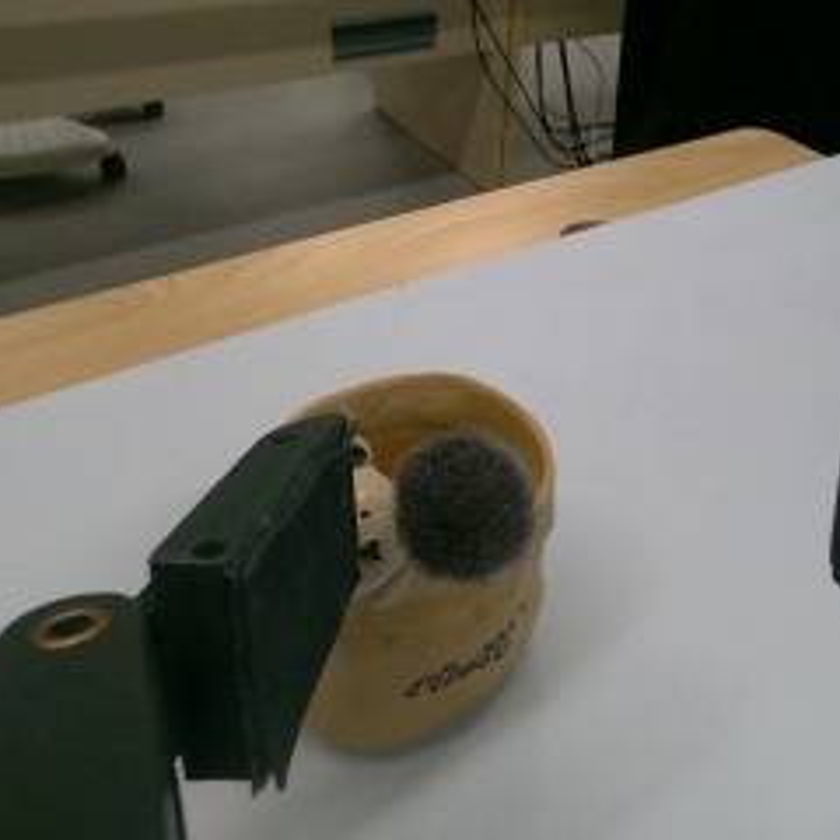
From the camera, how far is the fluffy grey brush at (463, 484)? Round it. 5 inches
Before I pick it up, is the fluffy grey brush at (463, 484) wider than 2 inches? no
